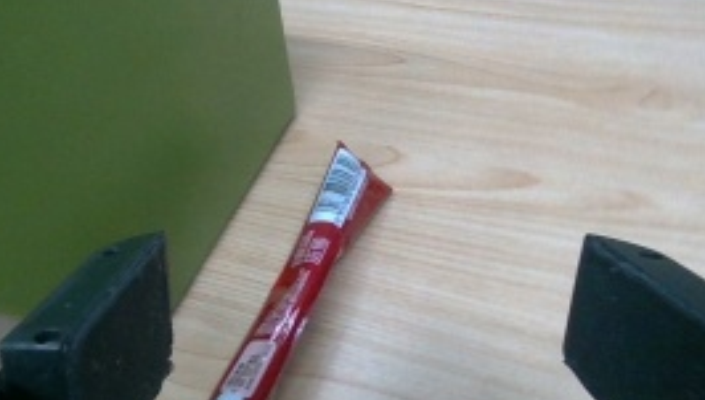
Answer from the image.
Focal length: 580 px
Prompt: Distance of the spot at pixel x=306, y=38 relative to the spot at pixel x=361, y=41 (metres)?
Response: It's about 0.028 m.

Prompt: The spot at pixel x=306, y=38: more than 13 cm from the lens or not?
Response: yes

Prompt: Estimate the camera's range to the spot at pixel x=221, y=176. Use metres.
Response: Around 0.194 m.

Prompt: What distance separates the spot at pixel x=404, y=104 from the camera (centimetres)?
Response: Roughly 25.0 cm.

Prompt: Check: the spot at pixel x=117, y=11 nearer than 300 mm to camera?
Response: yes

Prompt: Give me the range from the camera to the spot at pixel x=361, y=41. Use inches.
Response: Its depth is about 11.4 in.

